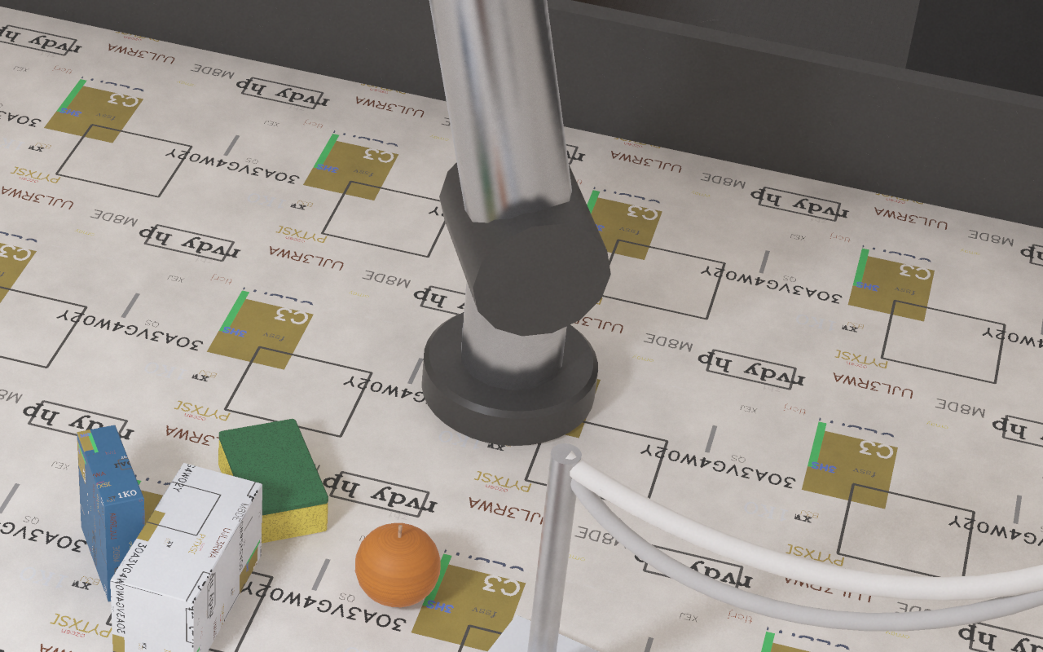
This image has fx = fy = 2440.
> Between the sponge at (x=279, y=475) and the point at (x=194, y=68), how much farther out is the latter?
0.46 meters.
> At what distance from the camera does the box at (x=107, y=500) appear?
1.63 meters.
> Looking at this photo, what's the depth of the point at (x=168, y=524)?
1.65 meters.
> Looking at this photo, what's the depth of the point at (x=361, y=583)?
1.69 meters.
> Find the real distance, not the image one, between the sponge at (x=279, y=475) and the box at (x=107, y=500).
0.16 meters.
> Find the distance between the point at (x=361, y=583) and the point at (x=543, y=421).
0.22 meters.
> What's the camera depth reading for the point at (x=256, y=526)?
1.70 meters.
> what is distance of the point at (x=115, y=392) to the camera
1.86 meters.
